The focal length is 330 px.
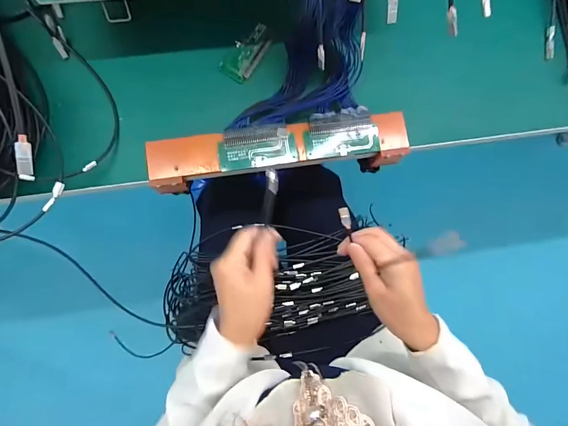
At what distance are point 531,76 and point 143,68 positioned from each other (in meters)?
0.565

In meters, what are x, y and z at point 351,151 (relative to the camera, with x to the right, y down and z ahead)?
(0.088, -0.080, 0.434)

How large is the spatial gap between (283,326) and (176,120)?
34.5 cm

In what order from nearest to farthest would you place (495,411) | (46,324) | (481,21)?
(495,411) < (481,21) < (46,324)

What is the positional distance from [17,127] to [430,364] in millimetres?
509

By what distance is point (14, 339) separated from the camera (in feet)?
4.764

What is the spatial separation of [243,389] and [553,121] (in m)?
0.568

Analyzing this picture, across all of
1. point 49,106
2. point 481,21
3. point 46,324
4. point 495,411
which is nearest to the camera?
point 495,411

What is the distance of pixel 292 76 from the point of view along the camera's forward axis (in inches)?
17.08

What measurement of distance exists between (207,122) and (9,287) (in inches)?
52.72

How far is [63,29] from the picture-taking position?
0.428m

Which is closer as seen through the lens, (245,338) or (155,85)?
(245,338)

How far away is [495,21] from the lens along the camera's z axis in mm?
502

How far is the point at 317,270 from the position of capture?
52.0 cm

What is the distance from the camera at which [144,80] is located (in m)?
0.462

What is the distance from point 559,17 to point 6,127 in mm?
722

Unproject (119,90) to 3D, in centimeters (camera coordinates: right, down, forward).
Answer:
(-22.5, -16.8, 45.5)

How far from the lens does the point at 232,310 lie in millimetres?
345

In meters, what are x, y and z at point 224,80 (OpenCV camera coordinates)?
(-0.087, -0.192, 0.483)

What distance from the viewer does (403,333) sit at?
33.7 centimetres

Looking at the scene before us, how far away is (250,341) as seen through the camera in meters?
0.350

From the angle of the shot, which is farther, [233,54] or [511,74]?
[511,74]

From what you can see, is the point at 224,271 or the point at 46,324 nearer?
the point at 224,271
